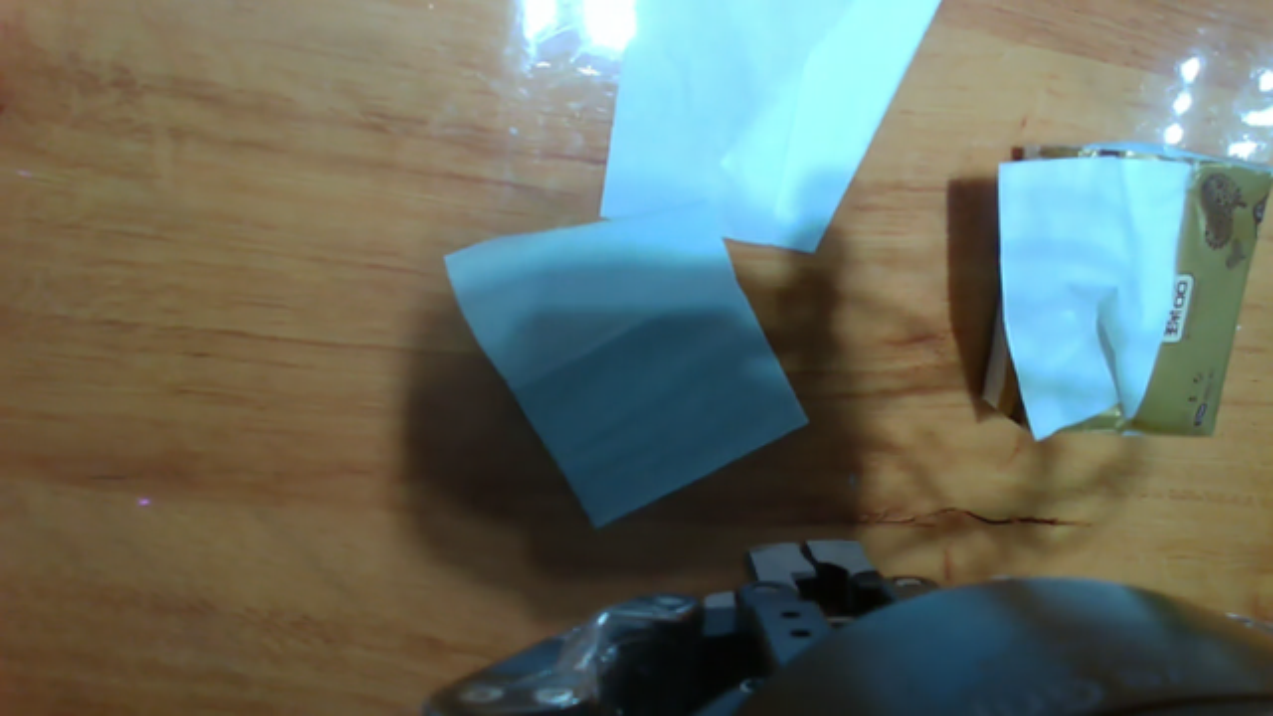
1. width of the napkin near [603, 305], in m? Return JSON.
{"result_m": 0.116}
